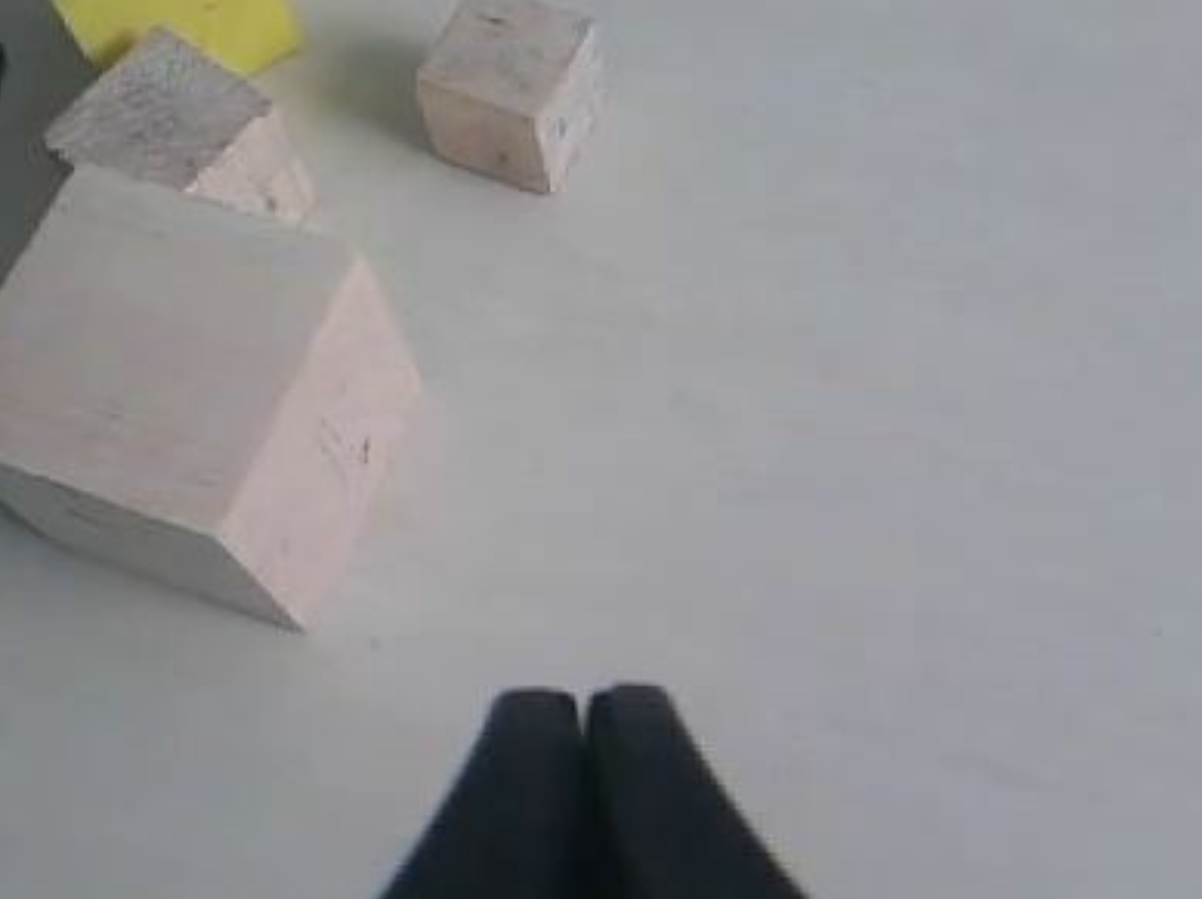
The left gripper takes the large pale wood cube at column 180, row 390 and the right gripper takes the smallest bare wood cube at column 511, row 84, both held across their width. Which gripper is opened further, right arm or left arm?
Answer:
left arm
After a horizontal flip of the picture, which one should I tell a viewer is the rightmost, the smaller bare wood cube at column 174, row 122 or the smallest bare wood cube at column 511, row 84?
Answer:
the smaller bare wood cube
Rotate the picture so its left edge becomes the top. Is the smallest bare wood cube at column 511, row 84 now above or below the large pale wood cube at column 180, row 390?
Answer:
below
